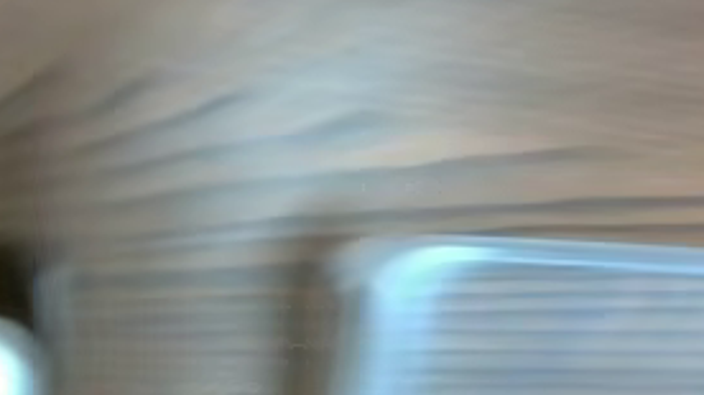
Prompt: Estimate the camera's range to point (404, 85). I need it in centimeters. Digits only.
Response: 31.0

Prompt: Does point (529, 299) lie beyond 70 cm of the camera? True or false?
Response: false

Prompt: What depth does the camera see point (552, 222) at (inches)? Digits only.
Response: 12.9

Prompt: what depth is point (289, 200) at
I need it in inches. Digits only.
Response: 11.9

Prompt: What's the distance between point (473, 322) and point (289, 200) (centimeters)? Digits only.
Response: 8.5

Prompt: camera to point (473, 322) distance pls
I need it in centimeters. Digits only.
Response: 32.3

